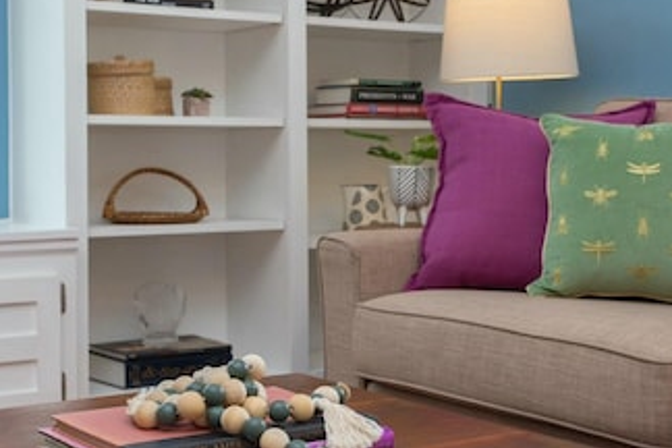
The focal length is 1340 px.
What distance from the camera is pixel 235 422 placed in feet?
5.18

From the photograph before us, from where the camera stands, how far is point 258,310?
12.6 feet

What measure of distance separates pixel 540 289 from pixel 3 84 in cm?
164

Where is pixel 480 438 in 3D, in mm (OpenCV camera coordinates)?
(186, 277, 1735)

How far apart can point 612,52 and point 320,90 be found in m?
0.86

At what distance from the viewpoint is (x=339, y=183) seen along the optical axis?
165 inches

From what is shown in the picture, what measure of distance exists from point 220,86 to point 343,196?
0.52 m

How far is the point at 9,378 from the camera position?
3.17m

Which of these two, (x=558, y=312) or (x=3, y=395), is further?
(x=3, y=395)

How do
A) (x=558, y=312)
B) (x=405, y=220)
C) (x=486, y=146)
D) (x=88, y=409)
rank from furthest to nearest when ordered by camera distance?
(x=405, y=220) > (x=486, y=146) > (x=558, y=312) > (x=88, y=409)

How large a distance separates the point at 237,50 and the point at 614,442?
2007mm

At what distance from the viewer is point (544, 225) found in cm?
288

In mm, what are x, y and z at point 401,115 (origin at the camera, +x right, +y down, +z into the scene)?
(193, -322, 3958)

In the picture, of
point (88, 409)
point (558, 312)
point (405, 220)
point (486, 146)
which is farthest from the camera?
point (405, 220)

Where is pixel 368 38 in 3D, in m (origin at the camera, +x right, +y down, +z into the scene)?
(0.10, -0.58, 4.18)

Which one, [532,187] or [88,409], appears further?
[532,187]

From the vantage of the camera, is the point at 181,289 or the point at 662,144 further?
the point at 181,289

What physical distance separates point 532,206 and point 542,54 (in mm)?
695

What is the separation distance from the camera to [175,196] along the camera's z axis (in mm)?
3895

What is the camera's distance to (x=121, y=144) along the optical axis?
380 centimetres

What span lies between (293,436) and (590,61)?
248 cm

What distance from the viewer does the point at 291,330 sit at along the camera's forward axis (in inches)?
146

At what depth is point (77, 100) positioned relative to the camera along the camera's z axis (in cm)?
334
